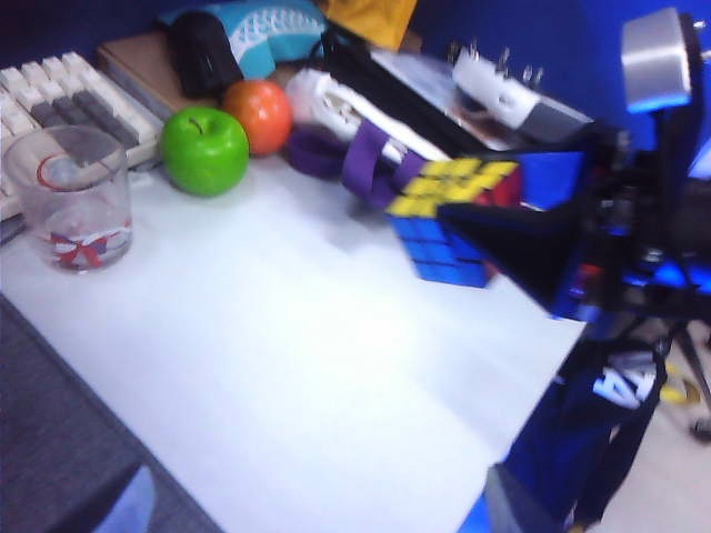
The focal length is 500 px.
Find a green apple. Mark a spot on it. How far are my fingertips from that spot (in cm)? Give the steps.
Where the fingertips would meet: at (315, 469), depth: about 9.5 cm
Green apple: at (203, 139), depth: about 45.5 cm
Forward = object depth - fingertip depth = 45.5 - 9.5 = 36.0 cm
Right of the fingertips: about -13.6 cm
Down from the fingertips: about -15.4 cm
Straight-line distance = sqrt(forward^2 + right^2 + down^2) = sqrt(36.0^2 + (-13.6)^2 + (-15.4)^2) = 41.5 cm
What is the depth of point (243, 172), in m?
0.497
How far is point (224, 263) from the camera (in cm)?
45.3
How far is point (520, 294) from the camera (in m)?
0.521
